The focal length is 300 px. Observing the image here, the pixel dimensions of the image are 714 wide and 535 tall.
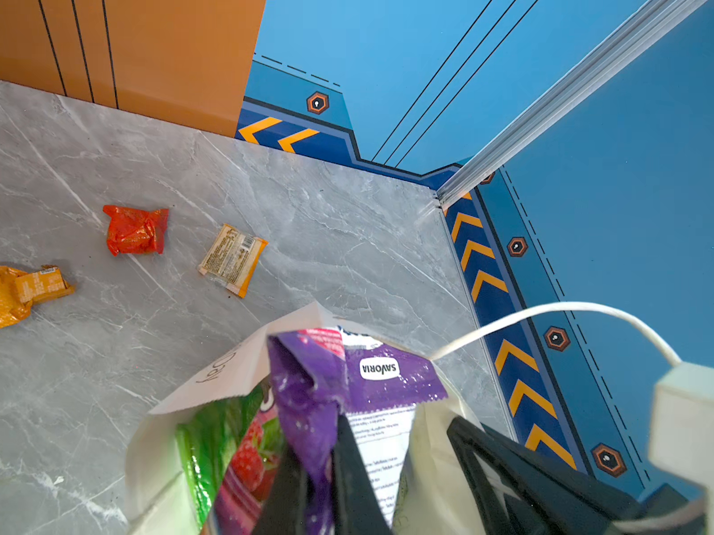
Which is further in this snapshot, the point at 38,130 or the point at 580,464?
the point at 580,464

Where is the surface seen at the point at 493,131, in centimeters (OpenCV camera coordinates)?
(31.4, -30.1, 74.5)

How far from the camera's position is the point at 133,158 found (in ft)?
1.459

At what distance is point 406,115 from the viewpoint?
2.116 feet

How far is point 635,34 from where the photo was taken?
1.857 feet

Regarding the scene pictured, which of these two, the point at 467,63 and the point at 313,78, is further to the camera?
the point at 467,63

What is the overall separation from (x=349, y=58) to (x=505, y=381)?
0.714 metres

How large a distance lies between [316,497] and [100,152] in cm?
57.0

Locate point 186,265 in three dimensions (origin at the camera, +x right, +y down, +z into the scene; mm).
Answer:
(-259, -4, 425)

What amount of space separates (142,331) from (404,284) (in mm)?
476

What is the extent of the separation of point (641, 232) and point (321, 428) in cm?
69.2

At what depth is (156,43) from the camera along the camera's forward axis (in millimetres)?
415

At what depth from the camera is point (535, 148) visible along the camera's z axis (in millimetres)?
718

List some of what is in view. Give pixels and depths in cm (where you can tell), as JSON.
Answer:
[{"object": "purple packet", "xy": [366, 380]}, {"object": "red packet", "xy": [135, 229], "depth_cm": 37.6}, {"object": "tan packet", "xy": [233, 260], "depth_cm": 45.3}, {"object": "orange packet", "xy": [14, 291], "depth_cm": 30.0}]

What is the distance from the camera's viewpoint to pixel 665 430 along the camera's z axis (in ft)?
0.372

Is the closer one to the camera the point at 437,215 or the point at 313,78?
the point at 313,78

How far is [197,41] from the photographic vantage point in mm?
428

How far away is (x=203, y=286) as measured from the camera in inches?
16.81
